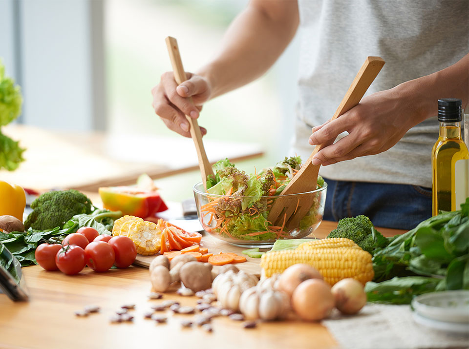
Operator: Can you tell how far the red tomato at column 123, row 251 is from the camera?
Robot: 127.7 centimeters
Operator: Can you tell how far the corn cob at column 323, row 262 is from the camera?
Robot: 113.6 centimeters
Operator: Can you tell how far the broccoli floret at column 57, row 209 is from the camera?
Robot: 146.3 centimeters
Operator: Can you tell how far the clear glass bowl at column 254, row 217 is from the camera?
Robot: 132.7 centimeters
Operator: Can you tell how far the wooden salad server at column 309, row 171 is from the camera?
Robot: 133.3 centimeters
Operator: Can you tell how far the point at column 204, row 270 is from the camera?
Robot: 117.5 centimeters
